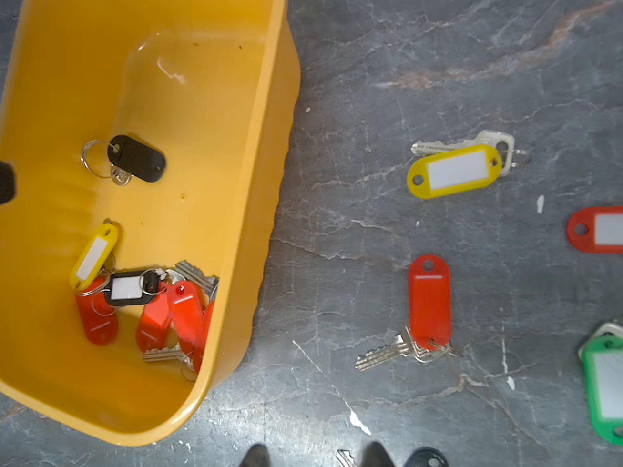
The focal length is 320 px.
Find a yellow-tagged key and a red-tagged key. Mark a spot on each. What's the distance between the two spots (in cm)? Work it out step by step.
Yellow-tagged key: at (466, 169), depth ≈ 17.7 cm
Red-tagged key: at (603, 228), depth ≈ 16.0 cm
Difference across the image ≈ 6.9 cm
Depth difference = 17.7 − 16.0 = 1.7 cm
Distance = √(difference across the image² + depth difference²) = √(6.9² + 1.7²) = 7.1 cm
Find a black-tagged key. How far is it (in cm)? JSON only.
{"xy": [127, 288], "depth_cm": 22.3}
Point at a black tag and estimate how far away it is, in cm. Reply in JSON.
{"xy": [142, 161], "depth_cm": 22.9}
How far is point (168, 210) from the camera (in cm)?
22.6
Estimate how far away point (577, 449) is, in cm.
16.1
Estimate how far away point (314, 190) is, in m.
0.202
